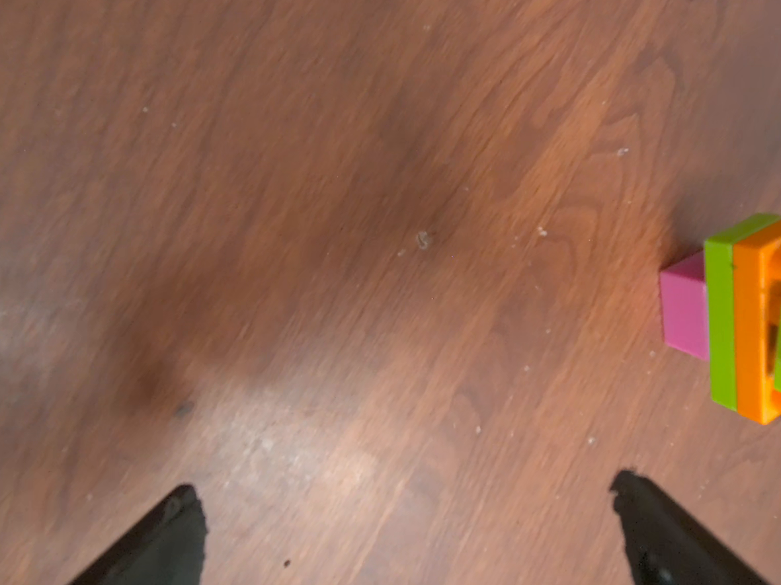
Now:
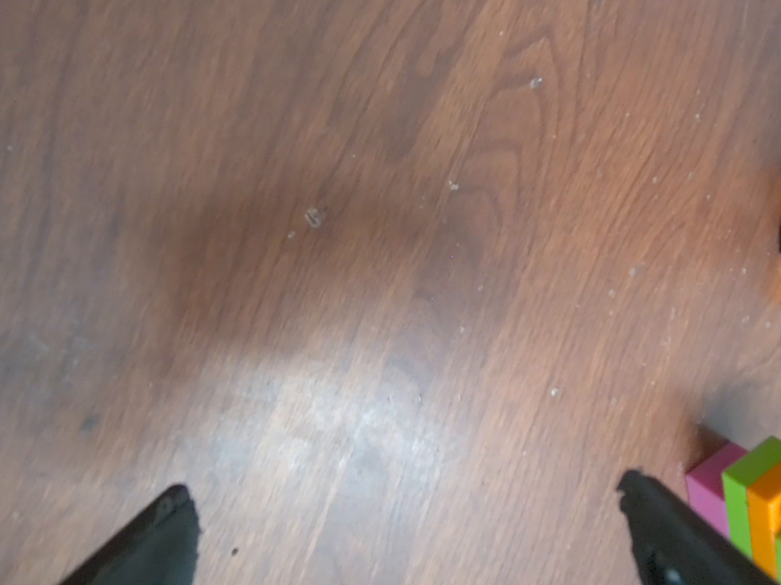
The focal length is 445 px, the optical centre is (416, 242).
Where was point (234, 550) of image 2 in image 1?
[286, 562]
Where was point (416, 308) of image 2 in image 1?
[491, 341]
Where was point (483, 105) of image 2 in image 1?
[578, 163]
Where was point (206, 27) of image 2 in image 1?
[368, 48]
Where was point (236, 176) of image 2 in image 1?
[365, 189]
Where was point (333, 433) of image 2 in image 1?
[399, 453]
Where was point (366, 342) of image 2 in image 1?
[443, 367]
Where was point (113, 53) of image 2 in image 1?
[284, 55]
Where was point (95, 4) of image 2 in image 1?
[279, 7]
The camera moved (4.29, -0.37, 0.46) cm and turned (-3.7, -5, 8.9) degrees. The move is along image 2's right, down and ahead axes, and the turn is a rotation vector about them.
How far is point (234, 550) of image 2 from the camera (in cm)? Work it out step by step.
In image 1: (286, 562)
Lens distortion: small, but non-square pixels can throw off triangulation
Depth ≈ 13.8 cm
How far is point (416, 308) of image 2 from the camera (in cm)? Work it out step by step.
In image 1: (491, 341)
Lens distortion: small
Without the rotation = (491, 341) rotated by (3.7, 5, -8.9) degrees = (543, 297)
Parallax in x = 543 - 416 = 127 px
Pixels from centre = 543 - 416 = 127 px
Depth = (focal length * move right - pixels from centre * move ahead) / parallax = (445 * 4.29 - 127 * 0.46) / 127 = (1909.05 - 58.42) / 127 = 1850.63 / 127 = 14.6 cm
